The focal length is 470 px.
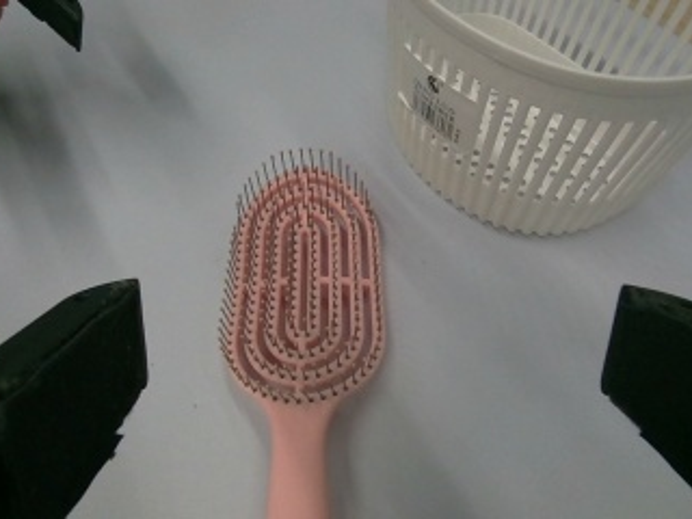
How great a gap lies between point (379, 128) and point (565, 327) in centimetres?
15.0

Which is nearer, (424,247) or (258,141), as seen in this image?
(424,247)

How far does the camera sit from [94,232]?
0.248 meters

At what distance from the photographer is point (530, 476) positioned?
0.607ft

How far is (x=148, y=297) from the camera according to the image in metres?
0.228

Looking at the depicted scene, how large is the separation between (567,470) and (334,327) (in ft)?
0.352

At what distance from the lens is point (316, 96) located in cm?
29.9

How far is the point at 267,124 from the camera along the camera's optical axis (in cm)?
28.7

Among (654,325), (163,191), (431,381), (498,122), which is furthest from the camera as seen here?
(163,191)

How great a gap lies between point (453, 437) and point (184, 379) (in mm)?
118

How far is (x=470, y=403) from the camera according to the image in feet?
0.656

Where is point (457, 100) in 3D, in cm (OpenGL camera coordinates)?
(4.4, 6.4, -18.9)

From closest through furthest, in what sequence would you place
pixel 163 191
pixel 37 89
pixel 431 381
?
pixel 431 381
pixel 163 191
pixel 37 89

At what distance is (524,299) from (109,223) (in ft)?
0.715

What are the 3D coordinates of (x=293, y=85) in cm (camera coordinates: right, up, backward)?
(-3.5, 11.3, -30.5)

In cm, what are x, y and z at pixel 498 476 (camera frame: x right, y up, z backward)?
(5.9, -8.5, -18.5)

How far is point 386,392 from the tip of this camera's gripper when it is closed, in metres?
0.104

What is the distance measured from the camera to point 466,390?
203 millimetres

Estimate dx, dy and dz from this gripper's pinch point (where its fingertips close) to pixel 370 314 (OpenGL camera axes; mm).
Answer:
(7, -18, -101)

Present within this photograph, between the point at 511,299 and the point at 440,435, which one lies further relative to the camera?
the point at 511,299

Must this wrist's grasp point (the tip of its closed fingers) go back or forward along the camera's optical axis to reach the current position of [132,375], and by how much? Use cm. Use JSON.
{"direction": "back", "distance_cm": 3.1}

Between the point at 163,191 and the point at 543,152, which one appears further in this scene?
the point at 163,191

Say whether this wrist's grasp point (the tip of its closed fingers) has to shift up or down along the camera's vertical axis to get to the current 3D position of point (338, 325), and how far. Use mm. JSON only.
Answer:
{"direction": "down", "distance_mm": 22}

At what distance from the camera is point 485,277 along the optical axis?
0.230m

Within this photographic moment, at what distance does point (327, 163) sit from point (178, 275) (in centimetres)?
10.4

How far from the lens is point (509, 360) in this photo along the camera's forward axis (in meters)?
0.209

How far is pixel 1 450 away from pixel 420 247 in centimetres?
20.5
